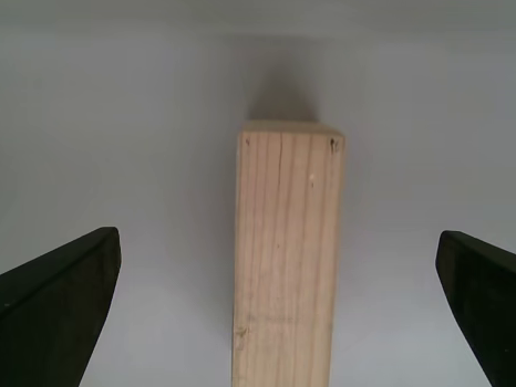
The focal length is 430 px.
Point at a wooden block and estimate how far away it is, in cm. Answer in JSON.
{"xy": [290, 171], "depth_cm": 14.6}
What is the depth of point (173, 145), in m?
0.206
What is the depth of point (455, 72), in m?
0.195
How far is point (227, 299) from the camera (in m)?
0.221
